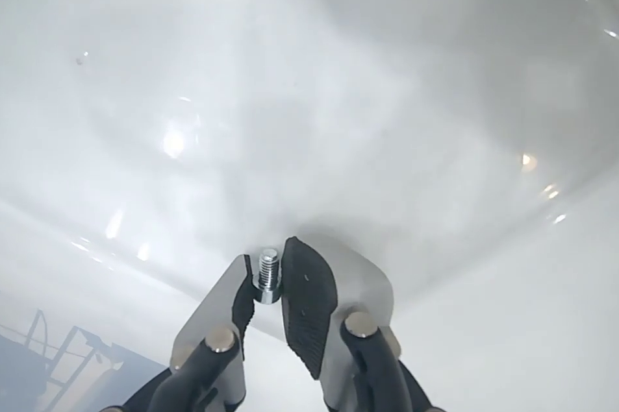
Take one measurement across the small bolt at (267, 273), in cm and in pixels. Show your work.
Real size ≈ 2.3 cm
Edges: (265, 304), (269, 248)
Apparent size = √((269 - 265)² + (304 - 248)²) = 56 px
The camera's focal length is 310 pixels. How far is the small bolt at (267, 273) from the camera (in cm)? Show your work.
Depth = focal length · real size / apparent size = 310 · 2.3 / 56 = 12.7 cm
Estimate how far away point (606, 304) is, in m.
0.139
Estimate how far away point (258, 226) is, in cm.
13.4
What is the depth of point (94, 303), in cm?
18.6
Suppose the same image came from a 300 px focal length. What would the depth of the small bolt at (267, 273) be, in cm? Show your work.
Depth = focal length · real size / apparent size = 300 · 2.3 / 56 = 12.3 cm
